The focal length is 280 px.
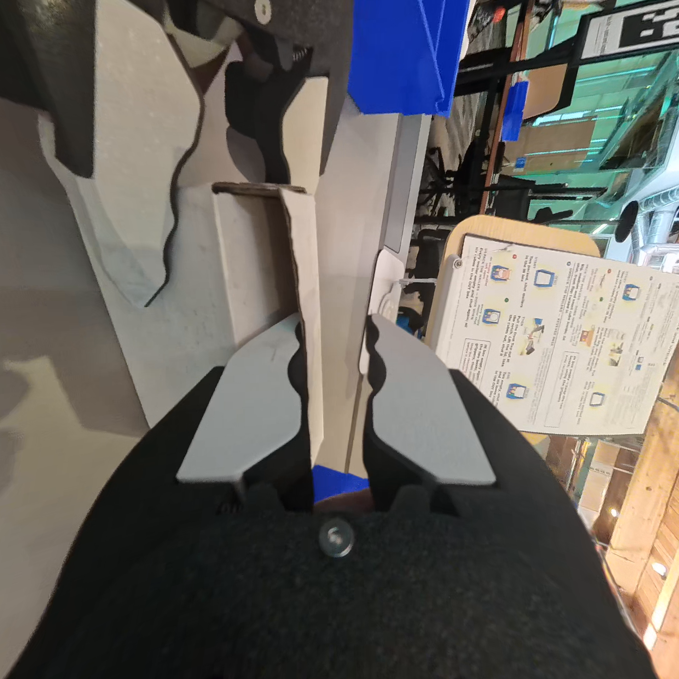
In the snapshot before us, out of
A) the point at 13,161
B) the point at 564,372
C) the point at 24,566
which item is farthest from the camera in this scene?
the point at 564,372

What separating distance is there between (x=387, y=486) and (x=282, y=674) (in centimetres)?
4.3

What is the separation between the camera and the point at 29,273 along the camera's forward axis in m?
0.130

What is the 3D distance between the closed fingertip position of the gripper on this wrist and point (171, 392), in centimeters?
9.4

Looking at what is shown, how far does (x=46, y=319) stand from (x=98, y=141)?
0.110 m

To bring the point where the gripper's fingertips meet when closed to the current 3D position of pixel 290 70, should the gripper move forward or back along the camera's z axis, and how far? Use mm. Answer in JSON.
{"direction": "back", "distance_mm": 34}

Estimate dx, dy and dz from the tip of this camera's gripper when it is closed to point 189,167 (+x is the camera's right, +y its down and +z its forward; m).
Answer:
(-0.096, -0.101, 0.040)

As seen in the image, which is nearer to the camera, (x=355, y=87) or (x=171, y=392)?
(x=171, y=392)

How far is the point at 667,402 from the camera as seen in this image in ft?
11.901

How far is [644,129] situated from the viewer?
4.583 metres

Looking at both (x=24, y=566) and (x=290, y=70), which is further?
(x=24, y=566)

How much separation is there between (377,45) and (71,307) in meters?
0.303

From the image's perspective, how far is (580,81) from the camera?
445.1 cm

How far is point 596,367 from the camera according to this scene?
460 millimetres

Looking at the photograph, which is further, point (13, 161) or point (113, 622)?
point (13, 161)

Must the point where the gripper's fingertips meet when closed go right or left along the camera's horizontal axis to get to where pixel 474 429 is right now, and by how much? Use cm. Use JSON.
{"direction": "right", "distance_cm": 3.5}

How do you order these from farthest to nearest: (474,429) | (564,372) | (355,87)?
(564,372) > (355,87) > (474,429)

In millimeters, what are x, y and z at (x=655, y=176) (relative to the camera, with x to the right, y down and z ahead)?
(4210, -2165, 3795)

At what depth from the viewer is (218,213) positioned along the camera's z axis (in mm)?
94

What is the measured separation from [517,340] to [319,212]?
348 millimetres

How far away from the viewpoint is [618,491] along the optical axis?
444.1cm

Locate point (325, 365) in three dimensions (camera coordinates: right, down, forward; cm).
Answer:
(-2.0, 3.6, 40.0)

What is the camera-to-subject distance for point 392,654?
0.038 meters

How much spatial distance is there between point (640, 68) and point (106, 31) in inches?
313.32

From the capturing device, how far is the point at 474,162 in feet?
7.191

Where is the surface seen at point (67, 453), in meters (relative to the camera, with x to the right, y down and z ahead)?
(-0.149, 0.063, 0.156)

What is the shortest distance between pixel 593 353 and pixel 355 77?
0.510 m
